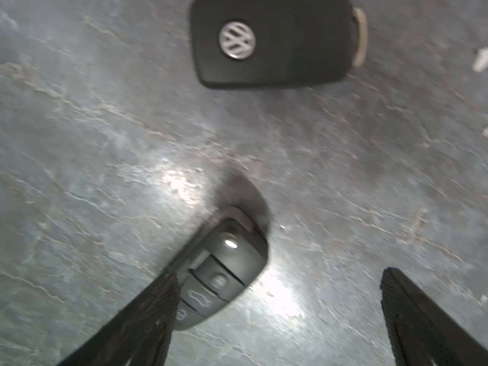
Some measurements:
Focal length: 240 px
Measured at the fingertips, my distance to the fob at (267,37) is 9.1 centimetres.
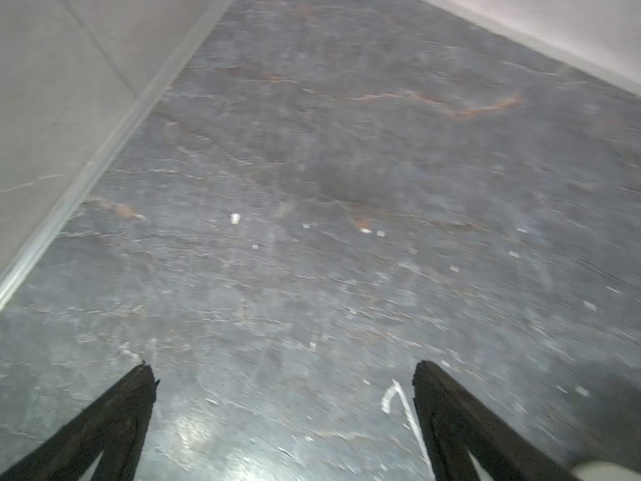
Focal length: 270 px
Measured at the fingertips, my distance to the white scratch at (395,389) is 18.4 centimetres.
